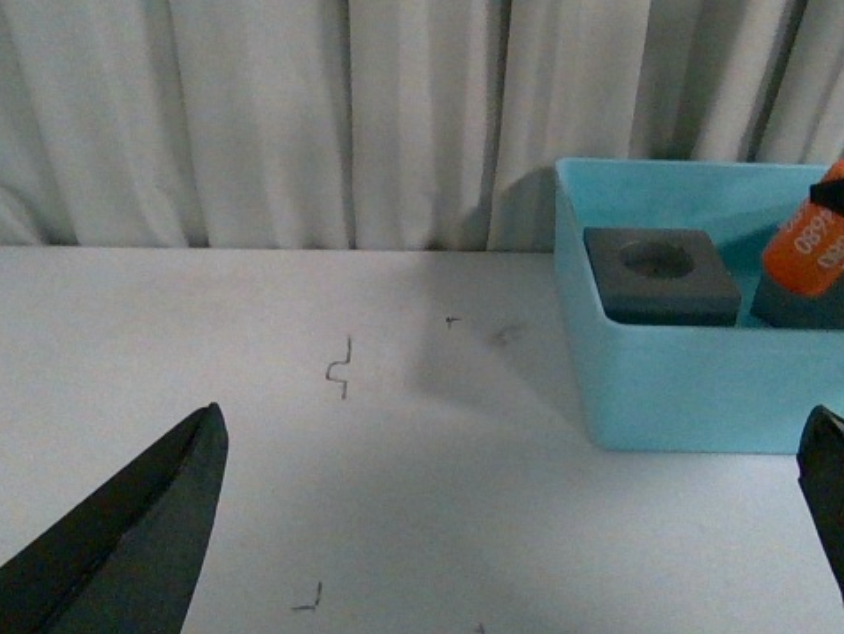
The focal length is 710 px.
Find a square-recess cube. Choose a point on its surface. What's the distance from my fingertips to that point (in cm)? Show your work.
Where the fingertips would meet: pixel (496, 414), depth: about 10.2 cm
Square-recess cube: pixel (660, 277), depth: about 47.9 cm
Ahead = object depth - fingertip depth = 47.9 - 10.2 = 37.7 cm
Right of the fingertips: about 14.4 cm
Down from the fingertips: about -1.3 cm
Straight-line distance = sqrt(ahead^2 + right^2 + down^2) = sqrt(37.7^2 + 14.4^2 + (-1.3)^2) = 40.4 cm
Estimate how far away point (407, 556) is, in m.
0.382
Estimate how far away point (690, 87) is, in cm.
58.2
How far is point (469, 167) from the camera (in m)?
0.603
